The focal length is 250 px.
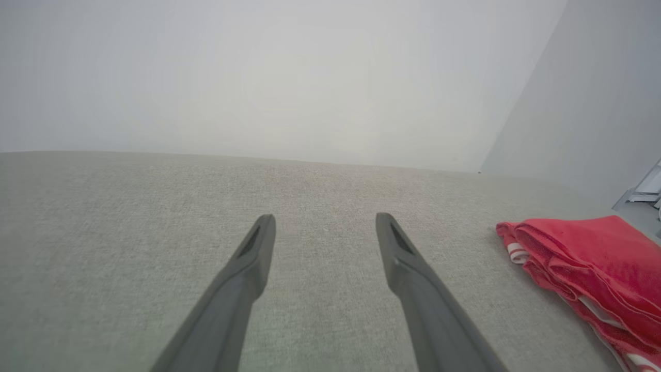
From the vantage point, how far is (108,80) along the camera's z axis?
0.411 m

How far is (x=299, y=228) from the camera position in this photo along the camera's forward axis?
226 mm

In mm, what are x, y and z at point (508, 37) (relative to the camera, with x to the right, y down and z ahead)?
(397, -311, 543)

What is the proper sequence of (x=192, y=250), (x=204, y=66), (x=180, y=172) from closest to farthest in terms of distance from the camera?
1. (x=192, y=250)
2. (x=180, y=172)
3. (x=204, y=66)

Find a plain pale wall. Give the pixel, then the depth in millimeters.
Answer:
(309,77), 490 millimeters

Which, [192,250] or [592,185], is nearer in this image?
[192,250]

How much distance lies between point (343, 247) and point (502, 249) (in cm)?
16.0

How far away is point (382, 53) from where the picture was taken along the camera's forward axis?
499 millimetres

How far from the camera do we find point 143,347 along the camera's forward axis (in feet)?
0.434

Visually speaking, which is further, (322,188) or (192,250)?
(322,188)

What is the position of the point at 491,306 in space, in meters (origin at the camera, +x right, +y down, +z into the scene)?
(0.123, 0.099, 0.185)

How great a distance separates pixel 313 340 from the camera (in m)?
0.148

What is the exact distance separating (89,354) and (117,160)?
0.788ft

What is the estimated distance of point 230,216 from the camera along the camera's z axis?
0.229 m

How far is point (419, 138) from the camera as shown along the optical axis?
631 millimetres

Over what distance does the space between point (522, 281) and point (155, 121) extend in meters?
0.589

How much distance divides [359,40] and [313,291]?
1.497 feet

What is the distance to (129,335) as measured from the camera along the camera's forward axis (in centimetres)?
13.7
